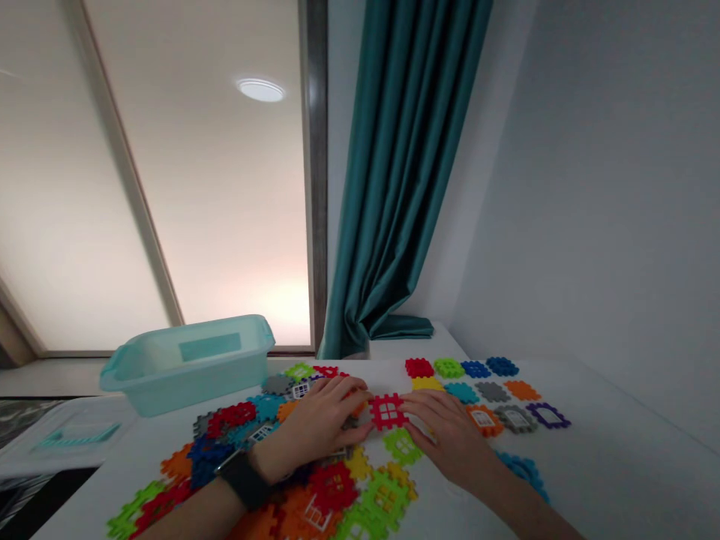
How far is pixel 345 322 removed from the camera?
1125 millimetres

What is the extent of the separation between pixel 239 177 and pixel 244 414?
1.451 metres

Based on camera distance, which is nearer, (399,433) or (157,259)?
(399,433)

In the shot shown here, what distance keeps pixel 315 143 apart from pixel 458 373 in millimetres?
1062

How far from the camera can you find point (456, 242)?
1.100m

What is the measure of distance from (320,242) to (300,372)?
0.710 m

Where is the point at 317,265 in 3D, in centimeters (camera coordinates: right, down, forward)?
(-20.0, -2.6, 111.6)

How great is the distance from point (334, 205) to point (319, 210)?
0.069m

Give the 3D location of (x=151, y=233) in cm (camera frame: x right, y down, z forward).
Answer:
(-94.9, -22.2, 107.9)

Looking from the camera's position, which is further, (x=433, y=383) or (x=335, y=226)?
(x=335, y=226)

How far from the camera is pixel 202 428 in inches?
15.01

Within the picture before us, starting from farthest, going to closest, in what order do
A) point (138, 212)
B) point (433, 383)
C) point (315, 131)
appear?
1. point (138, 212)
2. point (315, 131)
3. point (433, 383)

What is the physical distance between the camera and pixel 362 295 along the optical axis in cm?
103.5

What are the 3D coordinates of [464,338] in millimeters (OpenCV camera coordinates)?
(560, 488, 1249)

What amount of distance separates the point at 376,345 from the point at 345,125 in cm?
117.4

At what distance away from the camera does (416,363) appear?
533 millimetres

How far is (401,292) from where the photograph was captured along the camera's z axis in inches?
39.51

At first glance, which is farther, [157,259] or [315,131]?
[157,259]

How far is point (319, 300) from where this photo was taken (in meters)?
1.198

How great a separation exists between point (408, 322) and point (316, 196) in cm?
91.7

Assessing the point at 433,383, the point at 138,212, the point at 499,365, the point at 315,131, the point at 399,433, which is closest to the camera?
the point at 399,433

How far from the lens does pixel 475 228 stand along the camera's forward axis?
105.9 centimetres

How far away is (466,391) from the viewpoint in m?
0.471
